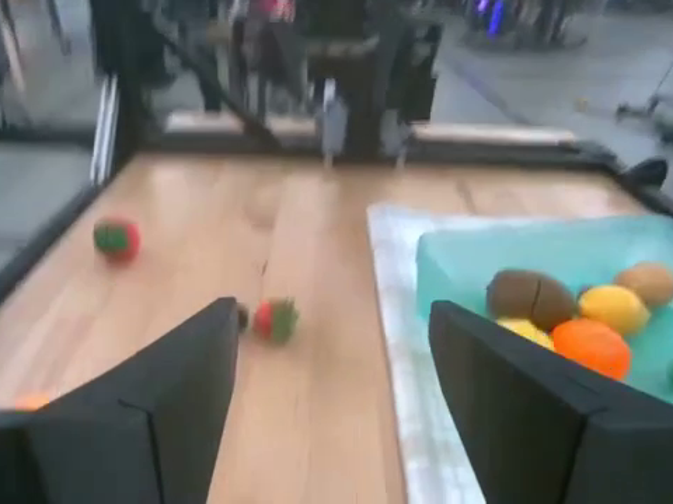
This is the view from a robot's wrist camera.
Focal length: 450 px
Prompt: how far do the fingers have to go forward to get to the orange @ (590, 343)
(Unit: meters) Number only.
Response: 0.182

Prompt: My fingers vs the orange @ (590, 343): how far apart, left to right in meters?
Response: right by 0.202

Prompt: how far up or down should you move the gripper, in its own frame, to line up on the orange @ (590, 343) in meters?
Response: down by 0.123

